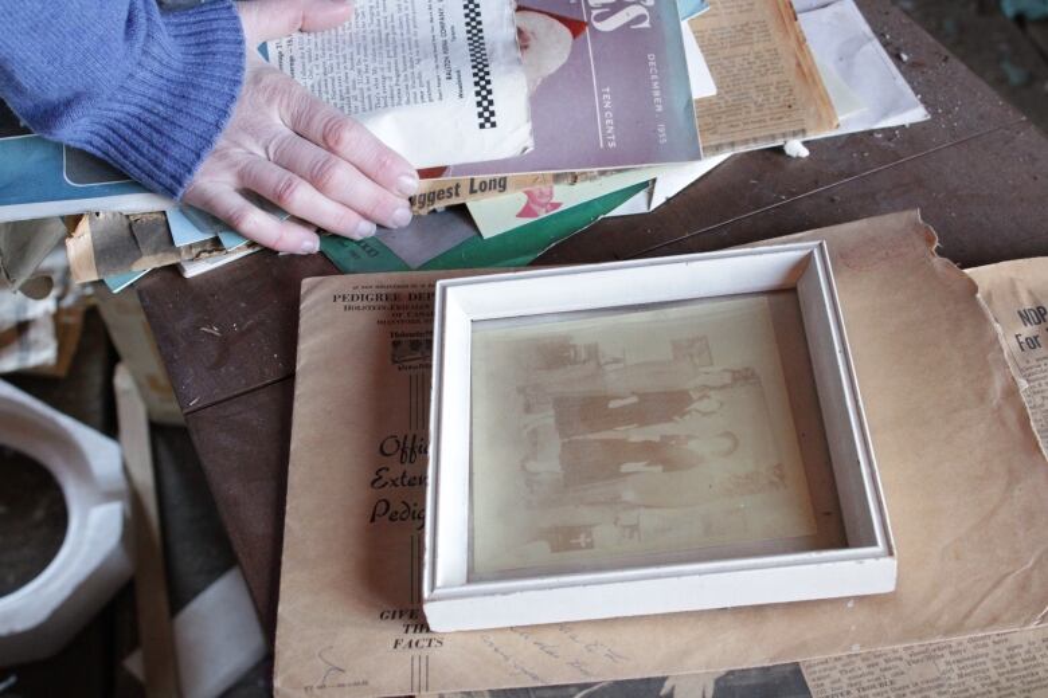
Seen from the camera, pixel x=757, y=349 lies at a depth of 74 cm.
The white picture frame has a depth from the camera of 66 cm.
Of the two, pixel x=1027, y=176 and the faded sepia photograph, the one nearest the camera is the faded sepia photograph.
The real-world distance between the faded sepia photograph at x=629, y=436 and the white picture frame at x=664, y=568 is approximately 9 cm.
As the crow flies, pixel x=757, y=349 to pixel x=278, y=184 is 29 cm.
The estimated distance from pixel x=788, y=105 to pixel x=1027, y=176 is 15 cm.
